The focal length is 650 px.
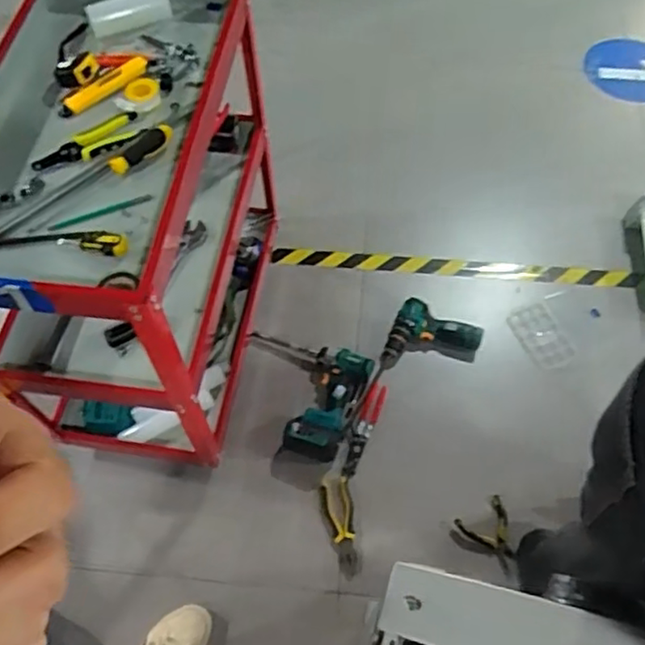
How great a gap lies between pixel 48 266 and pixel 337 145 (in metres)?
0.91

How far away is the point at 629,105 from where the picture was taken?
5.216 ft

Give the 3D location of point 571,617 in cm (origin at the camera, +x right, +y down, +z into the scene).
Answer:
(18.8, 22.2, 48.7)

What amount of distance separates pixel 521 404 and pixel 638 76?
0.88 meters

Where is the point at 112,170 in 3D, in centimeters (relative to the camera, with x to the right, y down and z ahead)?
(-28.1, -20.3, 86.5)

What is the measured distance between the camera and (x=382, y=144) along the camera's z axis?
151.0cm

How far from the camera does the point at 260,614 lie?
1.26m

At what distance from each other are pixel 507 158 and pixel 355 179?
14.77 inches

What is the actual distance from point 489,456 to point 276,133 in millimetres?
892

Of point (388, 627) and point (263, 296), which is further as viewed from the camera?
point (263, 296)

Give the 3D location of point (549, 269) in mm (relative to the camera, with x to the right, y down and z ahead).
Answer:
(542, -126, 1542)

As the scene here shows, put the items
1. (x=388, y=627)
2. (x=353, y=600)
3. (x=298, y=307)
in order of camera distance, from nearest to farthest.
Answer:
(x=388, y=627), (x=353, y=600), (x=298, y=307)

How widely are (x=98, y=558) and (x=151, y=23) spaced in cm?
98.2

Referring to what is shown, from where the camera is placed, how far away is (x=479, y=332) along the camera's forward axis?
4.788 feet

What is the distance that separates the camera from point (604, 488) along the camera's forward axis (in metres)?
0.52

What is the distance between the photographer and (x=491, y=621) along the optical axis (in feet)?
1.60

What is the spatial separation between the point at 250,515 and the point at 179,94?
83.9 cm

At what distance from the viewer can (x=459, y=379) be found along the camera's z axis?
1459 mm

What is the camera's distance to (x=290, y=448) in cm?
138.6

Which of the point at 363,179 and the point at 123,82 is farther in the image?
the point at 363,179

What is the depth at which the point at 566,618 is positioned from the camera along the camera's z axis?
48.6 centimetres

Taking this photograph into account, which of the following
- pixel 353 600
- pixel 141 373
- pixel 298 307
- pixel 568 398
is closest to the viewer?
pixel 141 373
